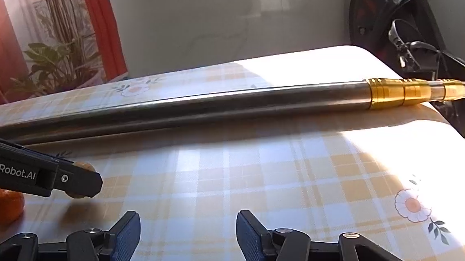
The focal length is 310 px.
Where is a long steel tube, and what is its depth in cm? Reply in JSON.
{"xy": [370, 94], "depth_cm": 24.4}
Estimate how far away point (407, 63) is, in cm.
49.4
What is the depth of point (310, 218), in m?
0.181
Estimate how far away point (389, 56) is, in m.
0.821
